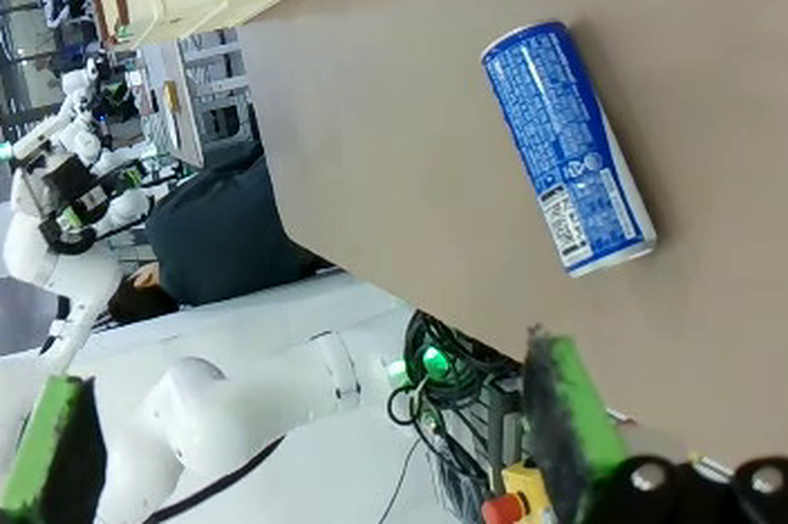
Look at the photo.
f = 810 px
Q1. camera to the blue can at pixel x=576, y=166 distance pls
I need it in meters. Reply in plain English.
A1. From where the picture was taken, the blue can at pixel x=576, y=166 is about 0.399 m away.

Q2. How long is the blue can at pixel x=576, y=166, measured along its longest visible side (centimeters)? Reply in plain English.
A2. The length of the blue can at pixel x=576, y=166 is about 13.1 cm.

